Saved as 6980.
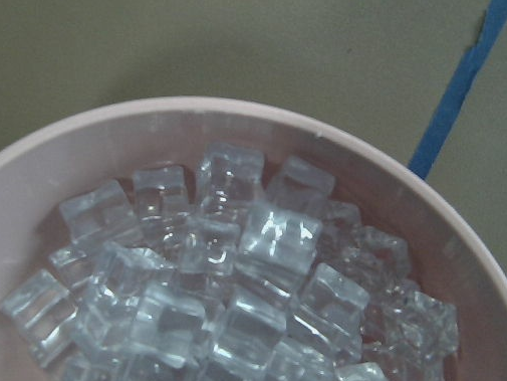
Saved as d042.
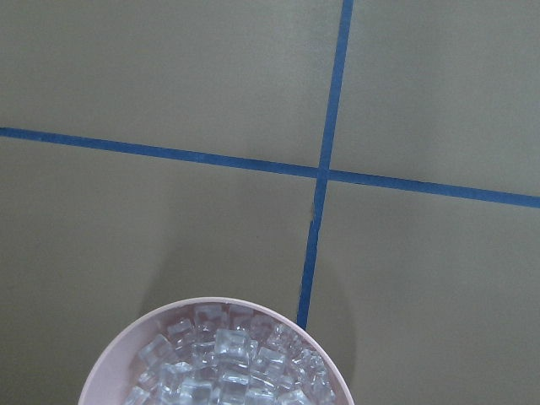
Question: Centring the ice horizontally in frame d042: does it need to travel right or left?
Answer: right

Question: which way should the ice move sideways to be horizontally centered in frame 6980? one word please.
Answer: right

